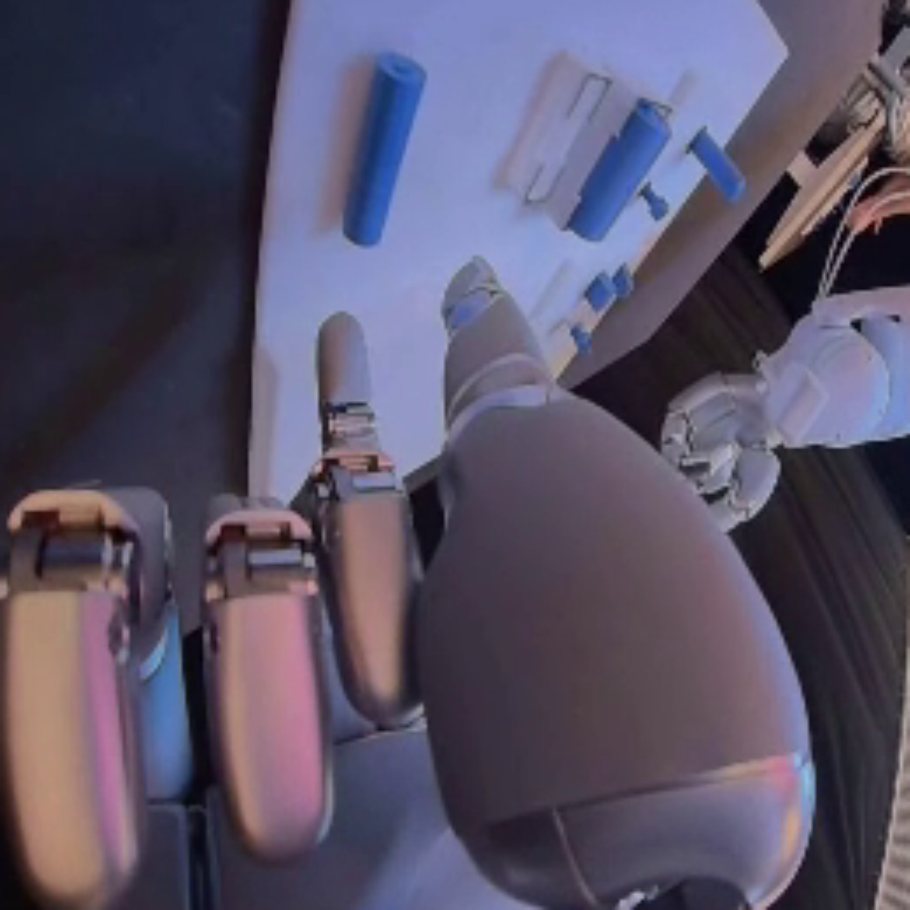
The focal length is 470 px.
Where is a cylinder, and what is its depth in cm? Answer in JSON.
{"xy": [386, 148], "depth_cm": 12.2}
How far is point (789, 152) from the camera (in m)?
0.498
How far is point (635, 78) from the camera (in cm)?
19.1
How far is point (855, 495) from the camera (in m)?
1.741
